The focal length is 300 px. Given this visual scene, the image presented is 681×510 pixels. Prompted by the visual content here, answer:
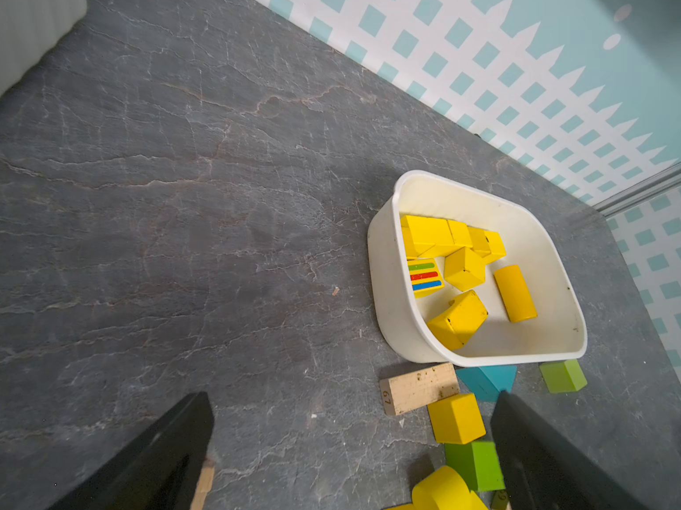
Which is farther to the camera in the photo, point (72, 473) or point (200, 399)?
point (72, 473)

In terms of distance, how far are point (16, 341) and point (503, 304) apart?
1.374 ft

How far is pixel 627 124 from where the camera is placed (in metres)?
0.537

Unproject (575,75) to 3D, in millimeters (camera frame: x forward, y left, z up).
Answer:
(465, -388, 278)

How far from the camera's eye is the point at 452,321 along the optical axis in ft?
0.872

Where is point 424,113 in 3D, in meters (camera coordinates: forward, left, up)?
(0.456, -0.134, 0.210)

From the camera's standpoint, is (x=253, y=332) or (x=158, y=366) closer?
(x=158, y=366)

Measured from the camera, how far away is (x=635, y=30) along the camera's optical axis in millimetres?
408

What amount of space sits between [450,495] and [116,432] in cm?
20.8

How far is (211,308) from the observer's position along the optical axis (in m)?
0.204

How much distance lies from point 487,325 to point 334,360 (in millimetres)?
197

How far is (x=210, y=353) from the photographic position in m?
0.193

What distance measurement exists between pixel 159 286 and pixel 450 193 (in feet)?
0.867

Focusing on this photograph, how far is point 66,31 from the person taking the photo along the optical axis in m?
0.220

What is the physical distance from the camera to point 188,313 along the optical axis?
0.196 meters

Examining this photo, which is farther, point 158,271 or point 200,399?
point 158,271

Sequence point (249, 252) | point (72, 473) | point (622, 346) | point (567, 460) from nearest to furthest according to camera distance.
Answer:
point (567, 460) → point (72, 473) → point (249, 252) → point (622, 346)

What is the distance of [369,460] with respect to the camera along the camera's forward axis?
0.215 metres

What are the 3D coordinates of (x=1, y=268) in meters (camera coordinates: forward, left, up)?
(0.162, 0.180, -0.006)

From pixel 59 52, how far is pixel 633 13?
0.669 metres

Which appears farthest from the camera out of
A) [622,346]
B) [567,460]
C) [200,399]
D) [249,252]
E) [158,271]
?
[622,346]

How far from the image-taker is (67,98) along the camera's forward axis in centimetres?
21.1

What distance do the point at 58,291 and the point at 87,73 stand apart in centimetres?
16.2
